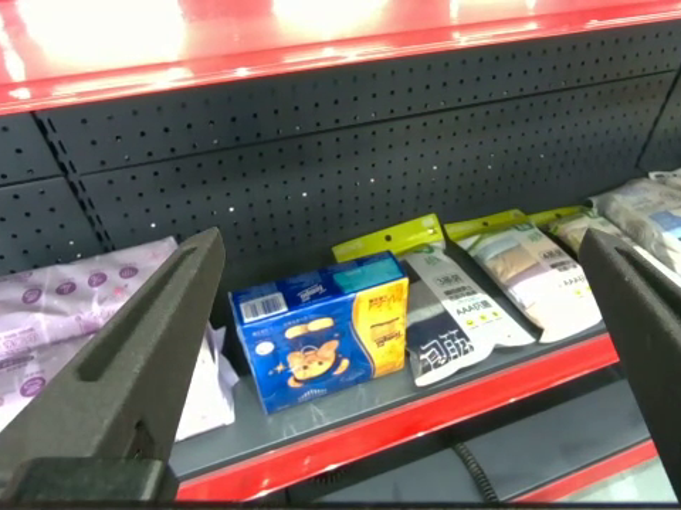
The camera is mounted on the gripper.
The estimated width of the blue-and-yellow box at pixel (318, 340) is 15.9cm.
The z-distance from the camera to the blue-and-yellow box at pixel (318, 340) is 43.8cm.
